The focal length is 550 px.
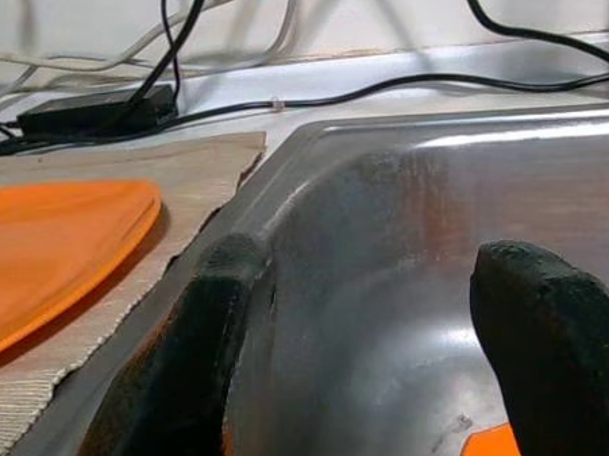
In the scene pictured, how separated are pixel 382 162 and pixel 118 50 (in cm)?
30.3

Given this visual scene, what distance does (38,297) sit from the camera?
237 mm

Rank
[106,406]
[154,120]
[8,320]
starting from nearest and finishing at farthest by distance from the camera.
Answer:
[106,406]
[8,320]
[154,120]

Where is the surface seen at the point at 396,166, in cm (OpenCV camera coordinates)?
(6.3, -4.2, 36.6)

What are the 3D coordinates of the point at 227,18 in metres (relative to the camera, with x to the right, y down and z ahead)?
(-0.067, -0.185, 0.474)

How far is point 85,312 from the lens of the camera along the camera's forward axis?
22.6 centimetres

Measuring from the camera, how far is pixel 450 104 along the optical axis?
415 millimetres

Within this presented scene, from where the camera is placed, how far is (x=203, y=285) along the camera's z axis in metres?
0.078

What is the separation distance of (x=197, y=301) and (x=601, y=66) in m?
0.424

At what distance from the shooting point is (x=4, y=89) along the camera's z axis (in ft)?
1.870

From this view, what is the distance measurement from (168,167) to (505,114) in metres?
0.240

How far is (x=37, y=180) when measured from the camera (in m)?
0.402

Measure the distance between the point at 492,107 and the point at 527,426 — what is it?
1.167ft

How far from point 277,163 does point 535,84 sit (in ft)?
0.716

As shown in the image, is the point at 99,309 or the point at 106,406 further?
the point at 99,309

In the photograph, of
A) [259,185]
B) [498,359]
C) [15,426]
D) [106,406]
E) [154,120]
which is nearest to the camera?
[106,406]

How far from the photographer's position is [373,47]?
460mm

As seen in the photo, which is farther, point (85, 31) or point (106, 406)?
point (85, 31)

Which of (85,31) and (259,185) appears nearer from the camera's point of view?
(259,185)

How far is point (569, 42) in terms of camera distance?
374mm

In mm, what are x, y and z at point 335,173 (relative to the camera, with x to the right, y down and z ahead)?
(21, -36, 351)

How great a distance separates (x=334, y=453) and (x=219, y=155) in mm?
209

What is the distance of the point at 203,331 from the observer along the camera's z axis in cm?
6.8
